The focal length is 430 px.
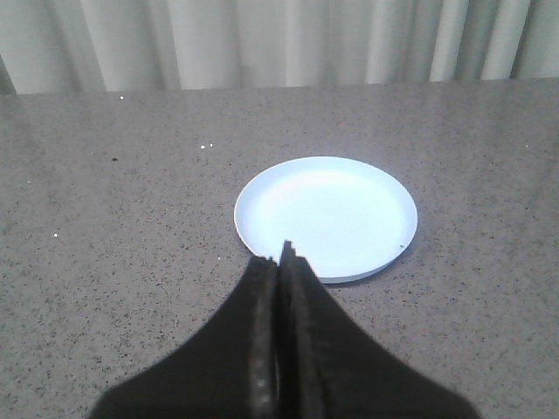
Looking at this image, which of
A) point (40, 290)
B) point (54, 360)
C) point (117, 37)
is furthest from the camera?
point (117, 37)

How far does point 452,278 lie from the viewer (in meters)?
0.385

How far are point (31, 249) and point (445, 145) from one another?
0.495 metres

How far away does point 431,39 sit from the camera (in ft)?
2.242

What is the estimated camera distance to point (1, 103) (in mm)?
731

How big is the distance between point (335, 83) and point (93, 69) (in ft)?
1.364

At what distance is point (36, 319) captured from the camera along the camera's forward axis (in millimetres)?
375

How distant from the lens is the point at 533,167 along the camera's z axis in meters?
0.505

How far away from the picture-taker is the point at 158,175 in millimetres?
537

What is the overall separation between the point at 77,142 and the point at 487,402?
1.887 ft

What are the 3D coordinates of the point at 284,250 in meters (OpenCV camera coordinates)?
(0.001, 0.018, 0.129)

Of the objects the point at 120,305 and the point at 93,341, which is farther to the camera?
the point at 120,305

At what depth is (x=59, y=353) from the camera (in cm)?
34.7

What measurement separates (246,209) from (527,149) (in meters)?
0.358

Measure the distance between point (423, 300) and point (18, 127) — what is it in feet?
2.052

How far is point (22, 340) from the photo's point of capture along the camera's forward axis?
358 millimetres

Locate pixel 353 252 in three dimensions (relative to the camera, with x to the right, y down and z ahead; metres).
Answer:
(0.071, 0.061, 0.415)

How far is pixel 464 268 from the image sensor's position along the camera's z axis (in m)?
0.393

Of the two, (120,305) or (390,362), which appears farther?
(120,305)

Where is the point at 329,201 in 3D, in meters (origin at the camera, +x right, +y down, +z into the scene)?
(0.055, 0.012, 0.479)

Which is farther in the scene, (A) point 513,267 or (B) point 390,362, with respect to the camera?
(A) point 513,267

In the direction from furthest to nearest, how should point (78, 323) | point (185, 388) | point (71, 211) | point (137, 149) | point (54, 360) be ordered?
point (137, 149), point (71, 211), point (78, 323), point (54, 360), point (185, 388)

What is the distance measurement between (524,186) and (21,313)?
521mm
